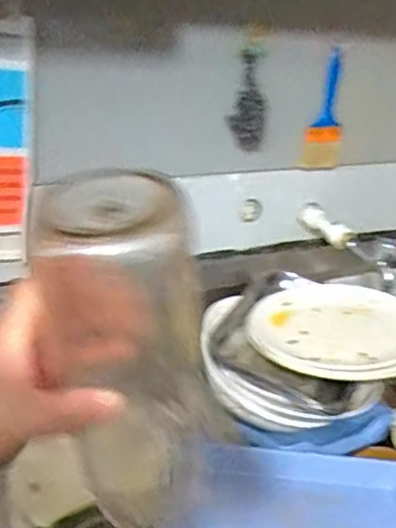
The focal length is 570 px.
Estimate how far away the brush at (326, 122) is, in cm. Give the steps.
Opposite edges: (335, 46), (318, 169)
Physical size across the line of sight ≈ 23.4 cm
Size in the image = sqrt((335 - 318)^2 + (169 - 46)^2) = 124 px
Depth = focal length * physical size / size in the image = 570 * 23.4 / 124 = 107.6 cm
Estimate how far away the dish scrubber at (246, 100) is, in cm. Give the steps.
Opposite edges: (258, 54), (238, 146)
Physical size across the line of sight ≈ 16.0 cm
Size in the image = sqrt((258 - 238)^2 + (146 - 54)^2) = 94 px
Depth = focal length * physical size / size in the image = 570 * 16.0 / 94 = 97.0 cm
